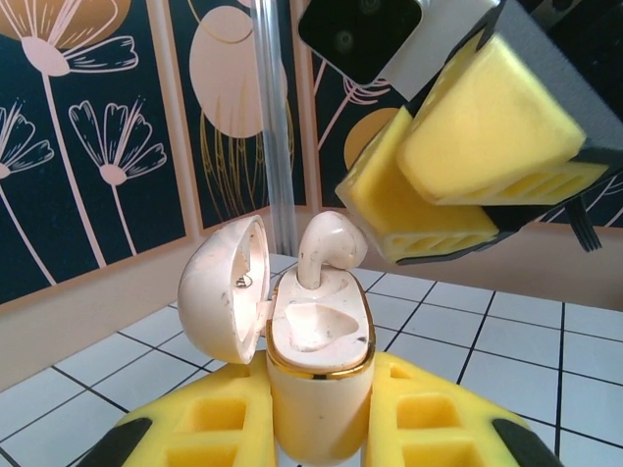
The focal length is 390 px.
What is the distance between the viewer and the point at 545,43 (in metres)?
0.105

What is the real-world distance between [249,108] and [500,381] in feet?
2.238

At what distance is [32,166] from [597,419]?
71.7 centimetres

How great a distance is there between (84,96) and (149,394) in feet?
1.374

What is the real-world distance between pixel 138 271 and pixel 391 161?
0.619 meters

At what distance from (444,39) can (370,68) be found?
32 millimetres

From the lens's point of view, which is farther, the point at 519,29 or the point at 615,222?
the point at 615,222

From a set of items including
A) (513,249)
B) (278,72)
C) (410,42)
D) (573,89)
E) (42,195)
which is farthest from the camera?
(278,72)

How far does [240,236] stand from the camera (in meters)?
0.086

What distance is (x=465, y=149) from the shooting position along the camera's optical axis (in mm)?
86

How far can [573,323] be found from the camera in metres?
0.554

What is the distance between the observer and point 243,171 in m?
0.837

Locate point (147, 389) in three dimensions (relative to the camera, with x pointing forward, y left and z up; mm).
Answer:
(478, 204, -195)

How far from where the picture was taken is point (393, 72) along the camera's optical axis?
0.177 m

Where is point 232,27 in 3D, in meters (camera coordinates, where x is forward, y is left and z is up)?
(0.765, 0.158, 0.408)

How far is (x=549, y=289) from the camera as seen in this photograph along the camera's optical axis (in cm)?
67.5

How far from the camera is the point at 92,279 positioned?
1.905 feet

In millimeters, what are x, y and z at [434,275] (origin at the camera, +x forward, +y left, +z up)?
(783, -247, -84)

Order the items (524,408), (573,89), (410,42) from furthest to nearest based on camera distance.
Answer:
1. (524,408)
2. (410,42)
3. (573,89)

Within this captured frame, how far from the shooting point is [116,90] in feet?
1.919

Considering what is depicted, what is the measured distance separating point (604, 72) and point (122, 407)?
0.524 meters

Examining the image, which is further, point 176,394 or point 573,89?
point 573,89

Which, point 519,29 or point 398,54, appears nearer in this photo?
point 519,29
